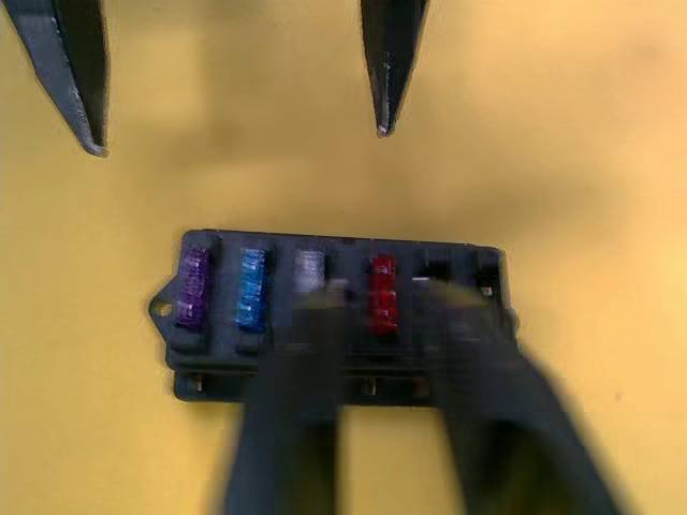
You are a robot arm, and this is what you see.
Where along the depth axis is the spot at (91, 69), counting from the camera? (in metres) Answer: 0.105m.
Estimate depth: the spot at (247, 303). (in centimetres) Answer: I'd estimate 11.7cm.
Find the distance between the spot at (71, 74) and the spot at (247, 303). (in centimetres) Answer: Straight line: 7.0cm.
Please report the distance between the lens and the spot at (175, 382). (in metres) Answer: I'd estimate 0.120m.
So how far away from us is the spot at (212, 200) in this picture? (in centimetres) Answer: 15.0cm or so.
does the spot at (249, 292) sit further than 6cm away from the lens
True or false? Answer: True.
